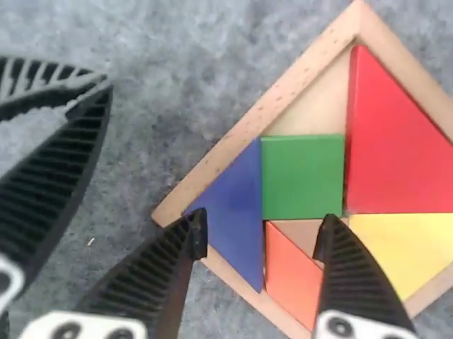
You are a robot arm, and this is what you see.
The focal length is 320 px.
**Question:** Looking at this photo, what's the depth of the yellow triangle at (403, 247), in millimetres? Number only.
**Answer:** 140

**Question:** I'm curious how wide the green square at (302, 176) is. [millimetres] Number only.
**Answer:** 34

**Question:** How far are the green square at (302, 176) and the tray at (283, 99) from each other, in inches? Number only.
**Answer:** 1.3

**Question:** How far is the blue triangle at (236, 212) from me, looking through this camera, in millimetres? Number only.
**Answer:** 139

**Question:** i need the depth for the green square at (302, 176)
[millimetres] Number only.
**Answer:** 136

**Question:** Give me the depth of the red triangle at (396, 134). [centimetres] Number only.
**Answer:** 13.1

